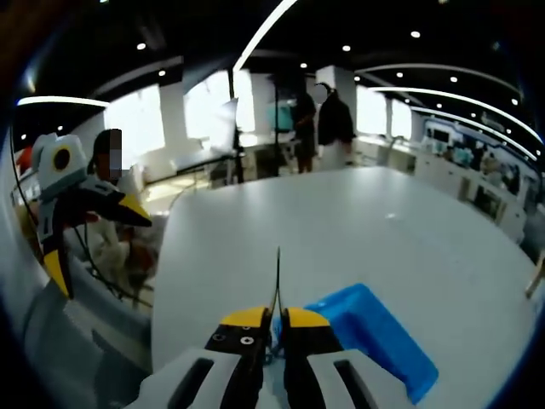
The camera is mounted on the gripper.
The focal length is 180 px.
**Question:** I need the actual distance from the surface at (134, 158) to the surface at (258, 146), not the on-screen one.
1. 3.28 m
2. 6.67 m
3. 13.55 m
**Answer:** 1

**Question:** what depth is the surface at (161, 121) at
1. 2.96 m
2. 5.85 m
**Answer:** 1

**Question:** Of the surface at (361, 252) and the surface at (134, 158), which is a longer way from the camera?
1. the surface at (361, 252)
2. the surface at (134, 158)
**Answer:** 2

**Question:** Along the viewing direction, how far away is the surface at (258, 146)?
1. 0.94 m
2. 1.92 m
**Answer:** 2

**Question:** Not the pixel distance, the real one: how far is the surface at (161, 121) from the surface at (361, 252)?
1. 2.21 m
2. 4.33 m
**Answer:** 2

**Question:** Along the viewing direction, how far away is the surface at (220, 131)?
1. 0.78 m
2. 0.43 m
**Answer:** 1

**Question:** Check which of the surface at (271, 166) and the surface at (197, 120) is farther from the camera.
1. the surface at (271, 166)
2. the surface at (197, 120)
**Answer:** 2

